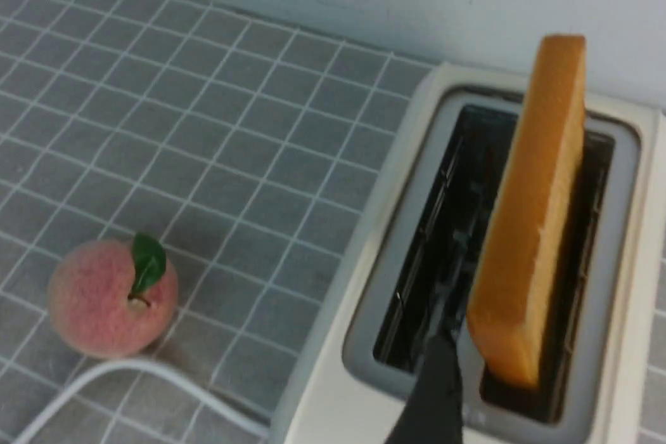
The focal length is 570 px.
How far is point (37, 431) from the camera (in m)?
0.392
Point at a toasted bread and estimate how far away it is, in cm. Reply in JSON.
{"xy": [533, 210], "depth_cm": 18.9}
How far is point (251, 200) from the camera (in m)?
0.476
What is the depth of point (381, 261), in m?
0.246
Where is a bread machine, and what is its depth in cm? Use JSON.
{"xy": [362, 356], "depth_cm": 22.6}
